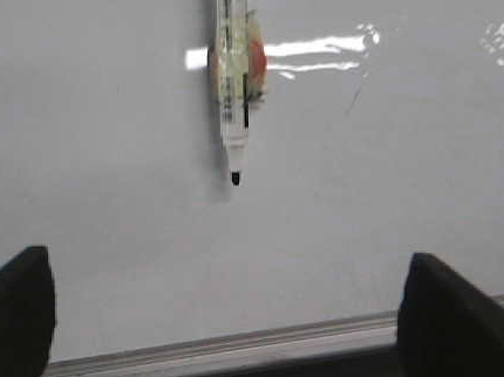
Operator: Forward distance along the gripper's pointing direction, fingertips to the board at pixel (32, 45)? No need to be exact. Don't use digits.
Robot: nineteen centimetres
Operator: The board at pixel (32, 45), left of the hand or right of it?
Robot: left
